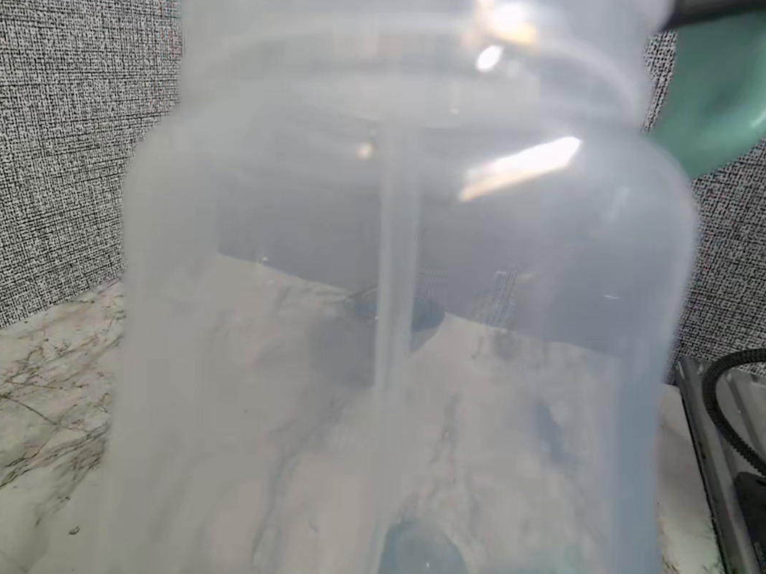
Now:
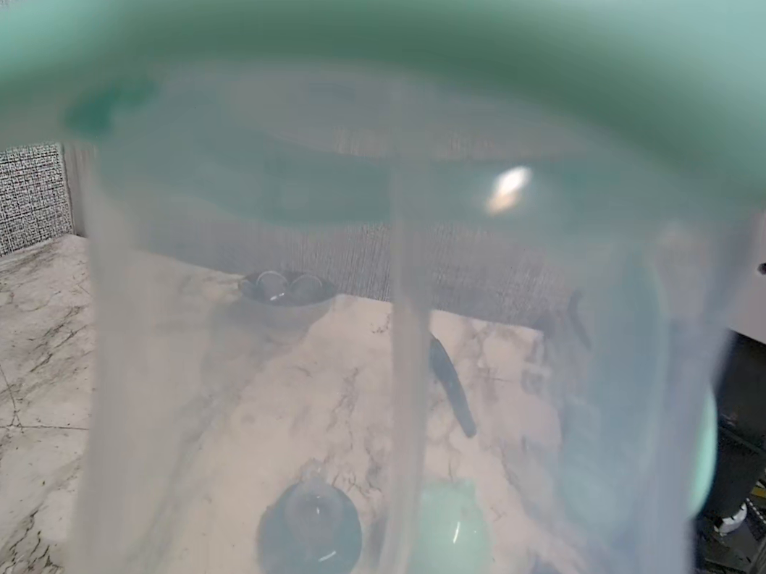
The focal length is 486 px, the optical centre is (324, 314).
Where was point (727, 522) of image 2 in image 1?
out of view
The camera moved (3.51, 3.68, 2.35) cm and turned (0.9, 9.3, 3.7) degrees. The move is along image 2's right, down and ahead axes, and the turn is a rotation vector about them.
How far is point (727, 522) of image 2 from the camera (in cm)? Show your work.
Match in image 1: out of view, so can't triangulate
Depth ≈ 33.4 cm
